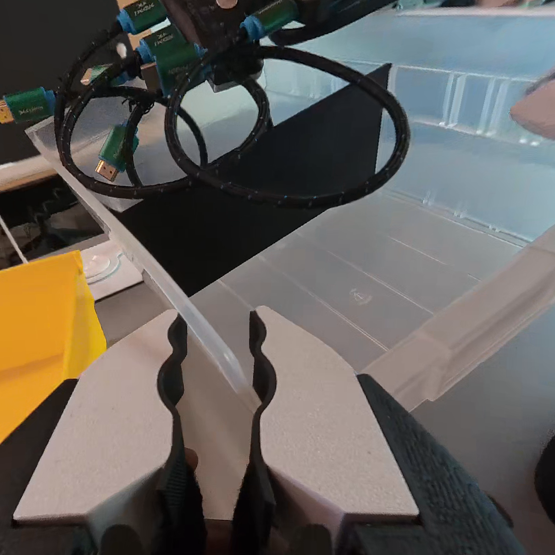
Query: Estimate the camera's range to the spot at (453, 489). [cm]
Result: Somewhere near 6.7 centimeters.
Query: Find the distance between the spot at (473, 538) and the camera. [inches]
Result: 2.3 inches.
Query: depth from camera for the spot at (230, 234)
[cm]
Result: It's 23.1 centimeters away.
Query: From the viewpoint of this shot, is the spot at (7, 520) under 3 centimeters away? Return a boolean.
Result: false
